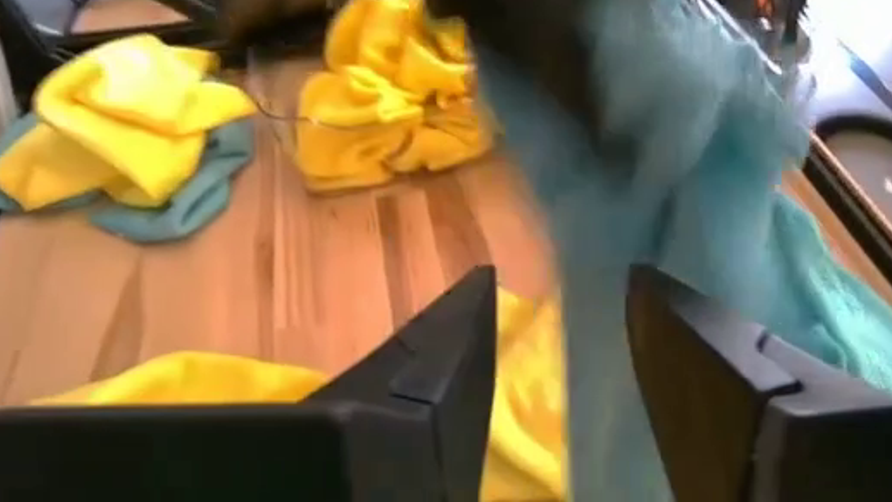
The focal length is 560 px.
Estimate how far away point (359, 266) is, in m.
0.46
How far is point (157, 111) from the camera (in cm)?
46.8
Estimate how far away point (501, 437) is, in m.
0.35
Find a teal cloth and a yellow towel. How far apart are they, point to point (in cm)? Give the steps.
Teal cloth: at (157, 225), depth ≈ 46.3 cm
Yellow towel: at (128, 104), depth ≈ 46.2 cm
Offset across the image ≈ 10.3 cm
Depth offset = 46.3 − 46.2 = 0.1 cm
Straight-line distance = √(offset across the image² + depth offset²) = √(10.3² + 0.1²) = 10.3 cm
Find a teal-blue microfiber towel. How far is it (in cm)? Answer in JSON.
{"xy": [690, 214], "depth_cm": 13.9}
